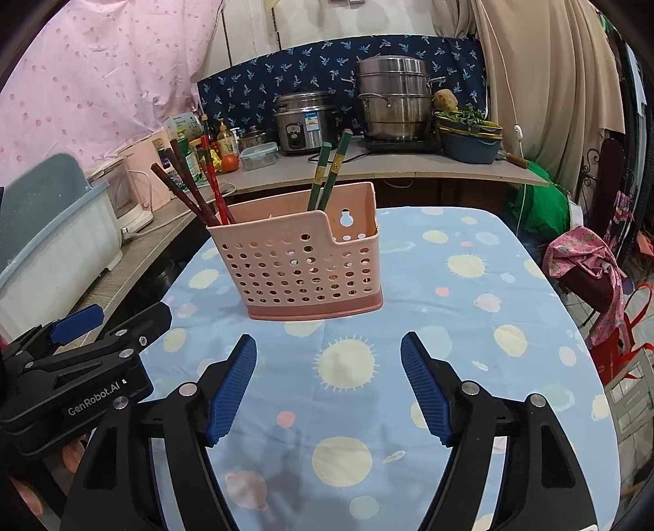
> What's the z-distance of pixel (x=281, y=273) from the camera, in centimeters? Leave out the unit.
28
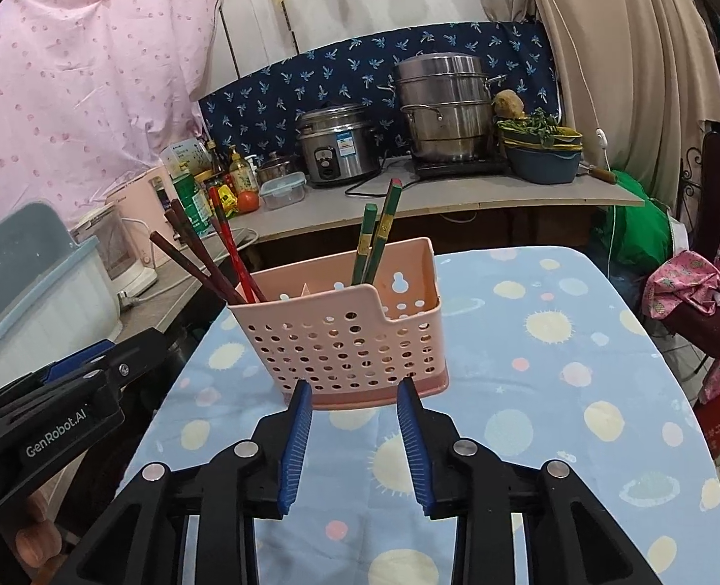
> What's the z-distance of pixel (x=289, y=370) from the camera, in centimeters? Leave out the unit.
30
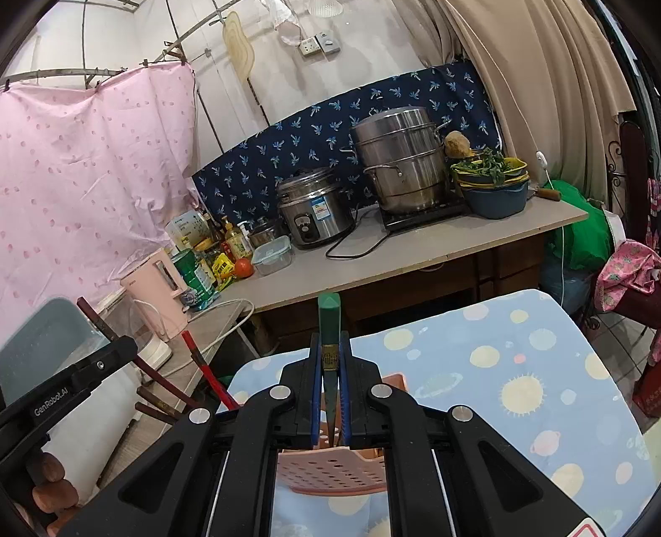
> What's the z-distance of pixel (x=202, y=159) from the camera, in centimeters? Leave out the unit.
120
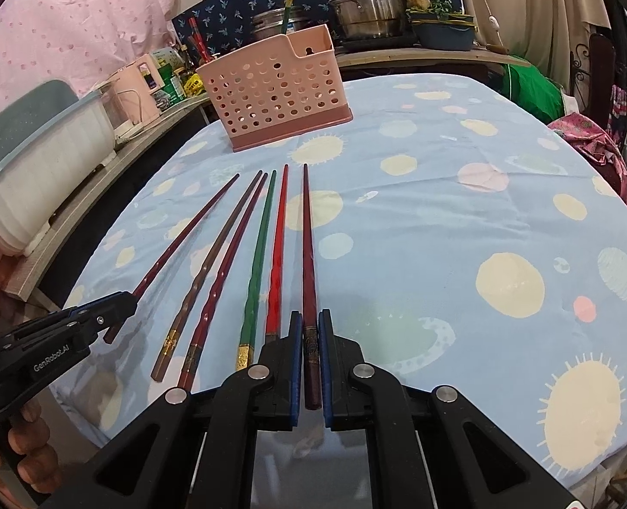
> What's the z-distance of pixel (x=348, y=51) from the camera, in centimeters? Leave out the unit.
76
